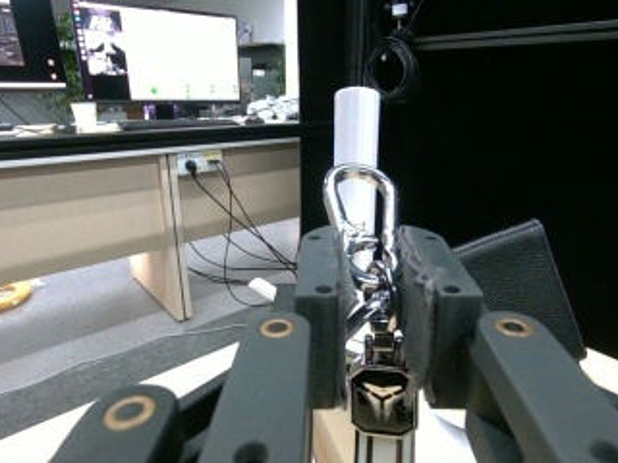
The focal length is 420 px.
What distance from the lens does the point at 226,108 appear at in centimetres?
197.3

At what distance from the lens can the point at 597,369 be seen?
397 mm

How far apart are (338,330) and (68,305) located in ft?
6.85

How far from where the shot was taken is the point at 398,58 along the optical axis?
114.1cm

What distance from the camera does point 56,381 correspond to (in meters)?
1.41

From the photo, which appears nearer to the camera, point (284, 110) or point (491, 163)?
point (491, 163)

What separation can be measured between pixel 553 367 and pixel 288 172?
5.768 ft

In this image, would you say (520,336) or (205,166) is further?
(205,166)

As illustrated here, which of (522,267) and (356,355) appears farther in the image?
(522,267)

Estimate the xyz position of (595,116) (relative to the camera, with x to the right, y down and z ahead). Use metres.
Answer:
(0.608, -0.244, 0.845)

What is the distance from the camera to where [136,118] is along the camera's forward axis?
6.134 feet

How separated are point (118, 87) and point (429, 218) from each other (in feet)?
4.27

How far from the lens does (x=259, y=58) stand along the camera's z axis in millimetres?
4226

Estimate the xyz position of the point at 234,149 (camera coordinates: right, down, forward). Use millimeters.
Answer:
(-281, -315, 1629)

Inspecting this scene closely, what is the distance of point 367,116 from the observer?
18.2 centimetres

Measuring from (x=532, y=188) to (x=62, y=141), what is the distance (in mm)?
1067

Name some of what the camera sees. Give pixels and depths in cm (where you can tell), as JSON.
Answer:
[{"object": "metal keychain", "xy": [365, 290], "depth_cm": 9.6}, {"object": "black fob", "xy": [377, 400], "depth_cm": 8.8}, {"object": "carabiner clip", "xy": [360, 197]}]

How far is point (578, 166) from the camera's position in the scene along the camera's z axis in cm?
89.0
